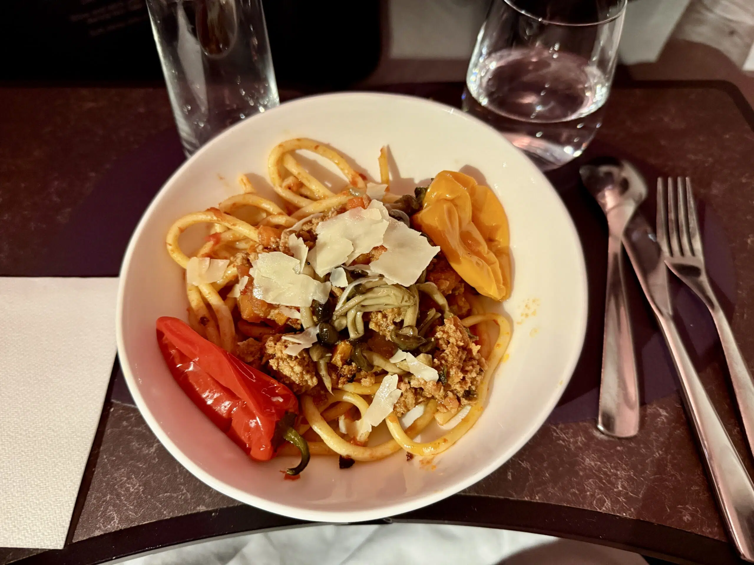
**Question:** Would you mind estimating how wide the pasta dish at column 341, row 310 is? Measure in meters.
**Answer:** Approx. 0.144 m

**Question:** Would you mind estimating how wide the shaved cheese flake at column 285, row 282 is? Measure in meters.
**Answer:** Approx. 0.020 m

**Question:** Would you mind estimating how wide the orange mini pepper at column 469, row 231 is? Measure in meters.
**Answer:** Approx. 0.031 m

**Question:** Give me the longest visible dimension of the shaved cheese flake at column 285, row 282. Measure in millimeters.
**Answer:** Approx. 32 mm

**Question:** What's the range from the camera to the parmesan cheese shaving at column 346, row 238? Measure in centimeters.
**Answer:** Approx. 26.4 cm

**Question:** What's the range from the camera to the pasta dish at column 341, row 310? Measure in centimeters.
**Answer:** Approx. 26.6 cm

